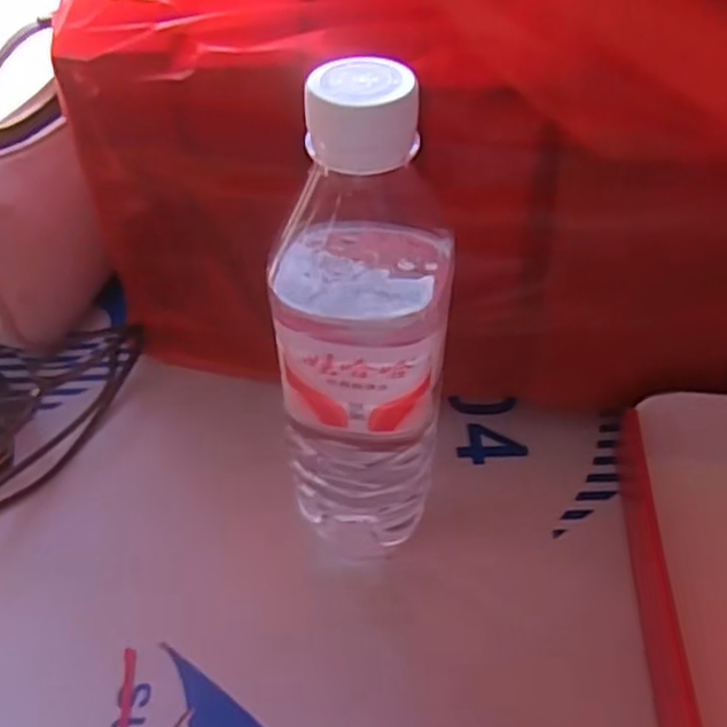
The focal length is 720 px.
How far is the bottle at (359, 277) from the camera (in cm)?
27.6
